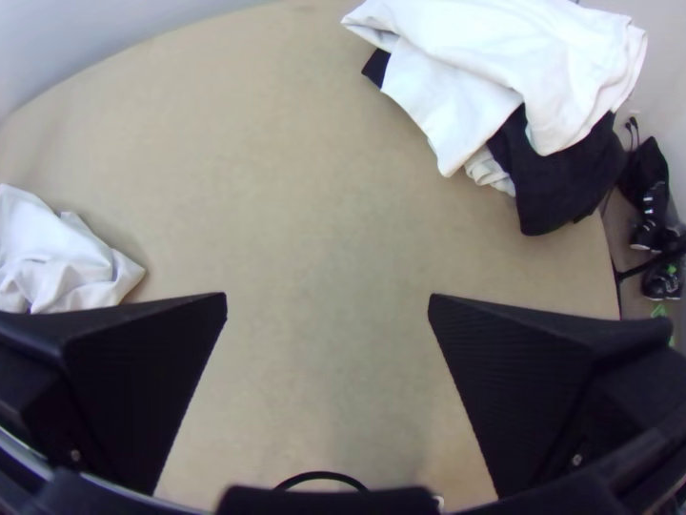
* **point (51, 229) range from camera:** 28.1 cm
* **point (213, 40) depth value:** 38.9 cm
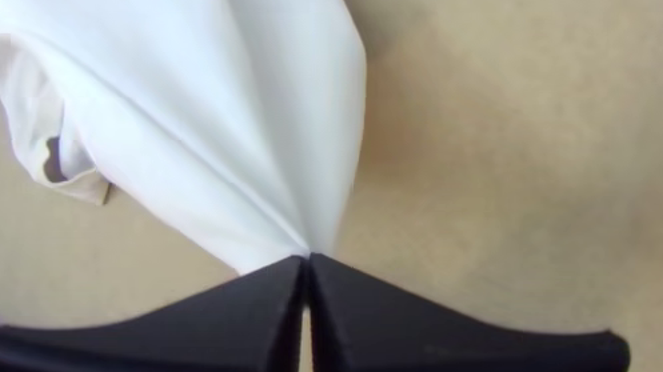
* **point (227, 115) range from camera:** 13.4 cm
* **point (174, 168) depth value:** 13.2 cm
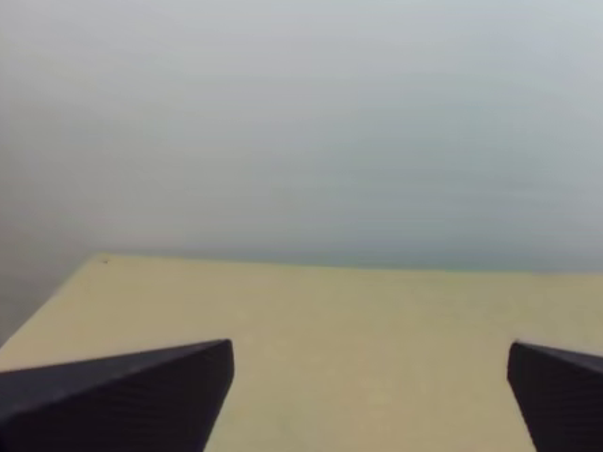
* **point (392, 200) range from camera:** 59.4 cm
* **point (215, 168) depth value:** 57.1 cm
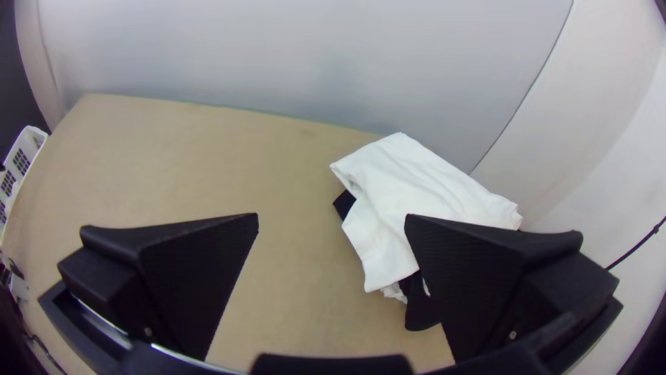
* **point (213, 303) range from camera:** 6.4 cm
* **point (185, 96) depth value:** 56.7 cm
